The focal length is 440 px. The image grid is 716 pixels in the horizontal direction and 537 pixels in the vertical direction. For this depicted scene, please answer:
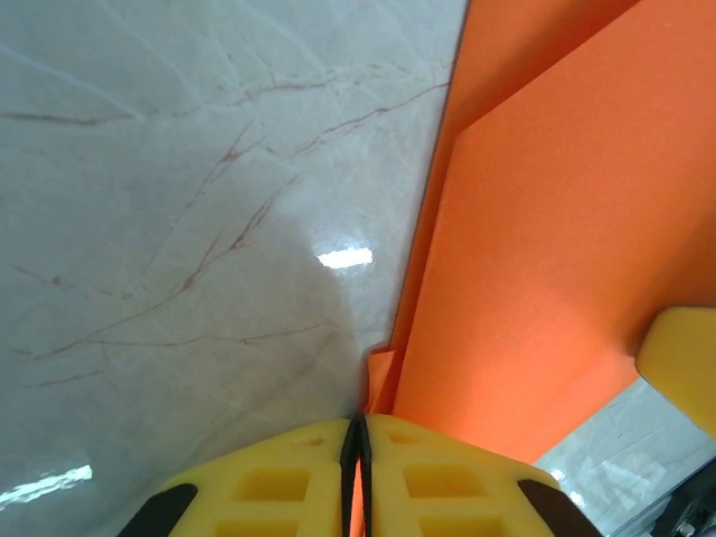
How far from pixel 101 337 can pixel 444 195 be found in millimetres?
56

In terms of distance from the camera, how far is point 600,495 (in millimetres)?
212

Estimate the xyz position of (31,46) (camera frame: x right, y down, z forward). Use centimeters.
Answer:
(-3.1, -2.1, 4.2)

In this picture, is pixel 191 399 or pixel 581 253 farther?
pixel 581 253

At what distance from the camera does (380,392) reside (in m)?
0.09

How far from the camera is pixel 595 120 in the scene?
82mm

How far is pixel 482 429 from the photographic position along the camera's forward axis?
0.11 metres

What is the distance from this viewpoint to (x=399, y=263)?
0.256 ft

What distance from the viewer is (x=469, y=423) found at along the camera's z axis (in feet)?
0.36

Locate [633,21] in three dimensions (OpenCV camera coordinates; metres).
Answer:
(0.049, -0.043, 0.076)

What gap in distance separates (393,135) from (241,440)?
5.8 centimetres

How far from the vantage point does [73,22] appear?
4.2 cm

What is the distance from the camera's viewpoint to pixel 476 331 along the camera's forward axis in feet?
0.30

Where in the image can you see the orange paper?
(537, 235)

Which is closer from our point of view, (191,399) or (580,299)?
(191,399)

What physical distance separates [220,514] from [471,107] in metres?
0.07

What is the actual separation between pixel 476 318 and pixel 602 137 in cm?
4.3

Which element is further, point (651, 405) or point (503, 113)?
point (651, 405)
